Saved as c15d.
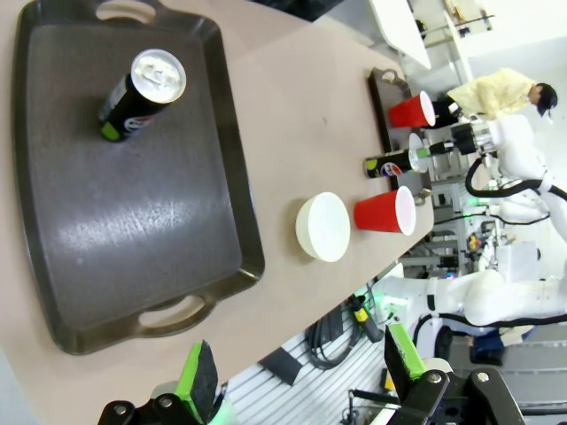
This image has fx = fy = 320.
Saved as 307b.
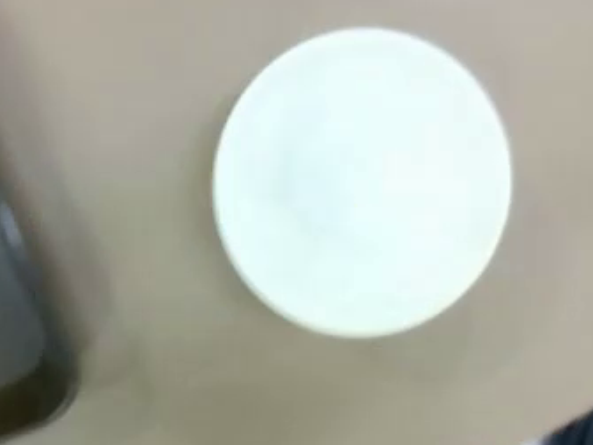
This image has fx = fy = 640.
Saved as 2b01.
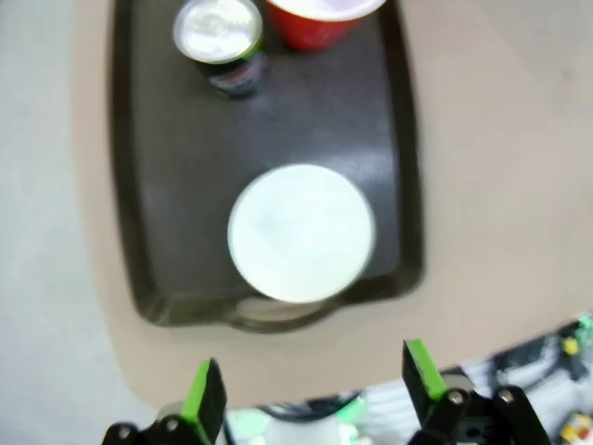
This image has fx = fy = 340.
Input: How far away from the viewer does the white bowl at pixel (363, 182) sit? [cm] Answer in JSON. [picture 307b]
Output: {"result_cm": 26.1}
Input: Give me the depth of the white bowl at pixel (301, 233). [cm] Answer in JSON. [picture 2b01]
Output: {"result_cm": 25.9}
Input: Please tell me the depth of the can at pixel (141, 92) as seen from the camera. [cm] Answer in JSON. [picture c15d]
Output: {"result_cm": 22.9}
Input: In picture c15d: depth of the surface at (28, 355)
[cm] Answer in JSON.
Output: {"result_cm": 23.8}
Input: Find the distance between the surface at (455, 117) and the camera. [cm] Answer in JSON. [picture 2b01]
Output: {"result_cm": 33.1}
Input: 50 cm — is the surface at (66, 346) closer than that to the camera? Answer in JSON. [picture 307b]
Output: {"result": true}
